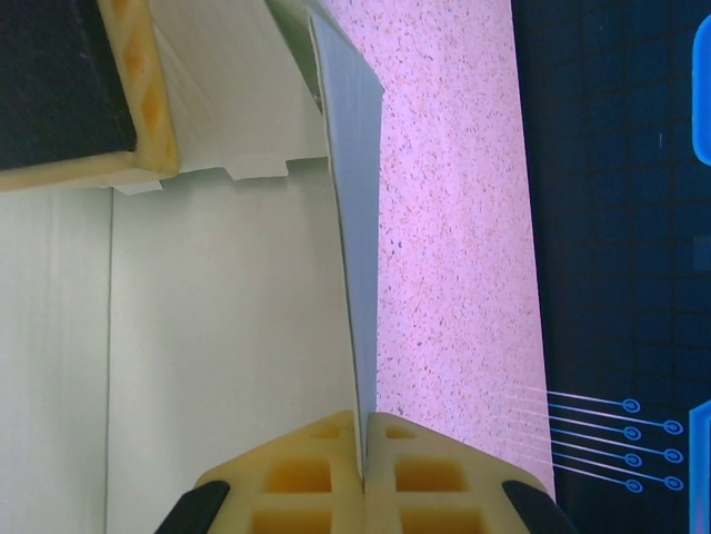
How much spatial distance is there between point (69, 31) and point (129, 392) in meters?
0.12

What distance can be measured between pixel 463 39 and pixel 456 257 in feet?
0.58

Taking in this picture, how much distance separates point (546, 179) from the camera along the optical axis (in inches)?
18.84

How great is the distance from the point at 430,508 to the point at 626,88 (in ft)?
1.56

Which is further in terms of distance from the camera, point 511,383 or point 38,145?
point 511,383

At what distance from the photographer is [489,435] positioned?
398mm

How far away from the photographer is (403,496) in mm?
60

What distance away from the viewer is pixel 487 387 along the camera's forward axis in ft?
1.29

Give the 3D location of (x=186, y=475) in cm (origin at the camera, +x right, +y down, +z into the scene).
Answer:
(-5.9, 7.0, 14.8)

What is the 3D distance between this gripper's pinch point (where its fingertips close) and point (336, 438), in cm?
1.7

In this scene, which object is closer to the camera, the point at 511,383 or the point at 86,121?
the point at 86,121

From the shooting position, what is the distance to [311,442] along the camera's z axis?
0.08m

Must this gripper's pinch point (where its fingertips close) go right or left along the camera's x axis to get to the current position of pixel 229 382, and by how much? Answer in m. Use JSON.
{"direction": "left", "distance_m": 0.045}

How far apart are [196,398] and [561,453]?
564 millimetres

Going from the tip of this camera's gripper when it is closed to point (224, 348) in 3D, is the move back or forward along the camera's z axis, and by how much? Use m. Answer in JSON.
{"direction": "forward", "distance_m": 0.054}

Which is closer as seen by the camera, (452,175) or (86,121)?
(86,121)

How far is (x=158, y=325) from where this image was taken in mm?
148

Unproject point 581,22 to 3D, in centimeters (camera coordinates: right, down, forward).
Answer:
(21.6, -23.9, 41.4)

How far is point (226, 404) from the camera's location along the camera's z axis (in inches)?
5.77

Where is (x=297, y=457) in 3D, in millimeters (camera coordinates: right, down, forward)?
(-10, 31, 72)

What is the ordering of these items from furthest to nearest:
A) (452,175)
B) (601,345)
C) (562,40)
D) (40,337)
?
(601,345), (562,40), (452,175), (40,337)

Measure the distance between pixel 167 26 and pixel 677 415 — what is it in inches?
22.81

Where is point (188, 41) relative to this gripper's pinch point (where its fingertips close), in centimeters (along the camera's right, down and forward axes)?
(-4.0, -8.7, 0.6)

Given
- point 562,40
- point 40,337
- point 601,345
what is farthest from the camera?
point 601,345

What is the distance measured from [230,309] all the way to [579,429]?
21.40 inches

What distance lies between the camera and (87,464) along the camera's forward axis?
0.470 feet

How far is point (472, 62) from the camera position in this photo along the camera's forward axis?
36.1cm
